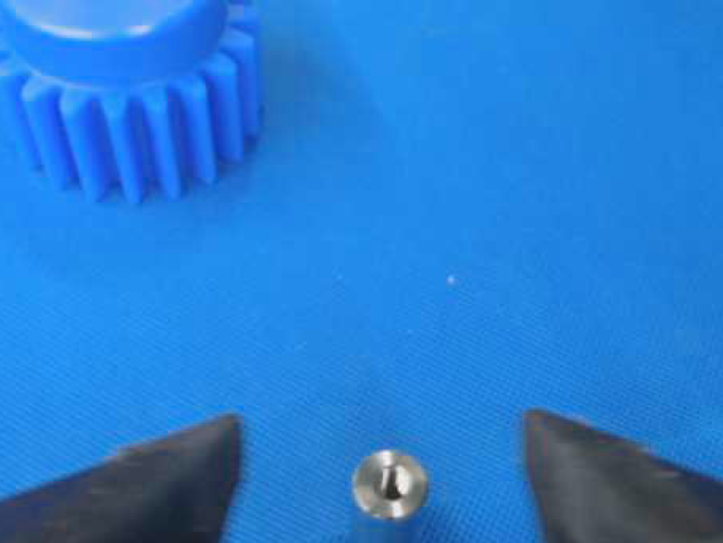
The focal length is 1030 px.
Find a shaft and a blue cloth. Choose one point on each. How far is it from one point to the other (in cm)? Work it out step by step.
Shaft: pixel (385, 534), depth: about 16.7 cm
Blue cloth: pixel (649, 222), depth: about 25.8 cm
Difference in the image plane: about 9.3 cm
Depth difference = 25.8 - 16.7 = 9.1 cm
Distance = sqrt(difference in the image plane^2 + depth difference^2) = sqrt(9.3^2 + 9.1^2) = 13.0 cm
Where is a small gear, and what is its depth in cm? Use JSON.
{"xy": [128, 94], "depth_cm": 22.6}
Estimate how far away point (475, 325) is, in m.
0.238
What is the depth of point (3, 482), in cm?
20.9
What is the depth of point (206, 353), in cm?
23.0
